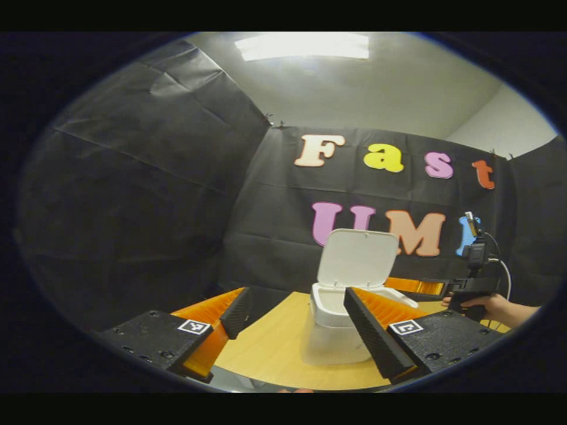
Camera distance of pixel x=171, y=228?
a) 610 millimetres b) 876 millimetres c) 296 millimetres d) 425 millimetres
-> a) 610 millimetres
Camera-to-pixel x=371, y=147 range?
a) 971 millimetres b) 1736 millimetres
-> a) 971 millimetres
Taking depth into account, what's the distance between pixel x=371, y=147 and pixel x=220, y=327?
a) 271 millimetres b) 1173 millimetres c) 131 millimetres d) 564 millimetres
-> b) 1173 millimetres
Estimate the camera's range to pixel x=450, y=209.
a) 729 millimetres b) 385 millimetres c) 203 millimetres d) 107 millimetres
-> a) 729 millimetres
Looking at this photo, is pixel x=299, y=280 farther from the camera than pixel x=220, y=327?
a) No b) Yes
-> b) Yes
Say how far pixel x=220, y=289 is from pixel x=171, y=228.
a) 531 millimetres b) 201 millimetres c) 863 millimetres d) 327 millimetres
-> a) 531 millimetres
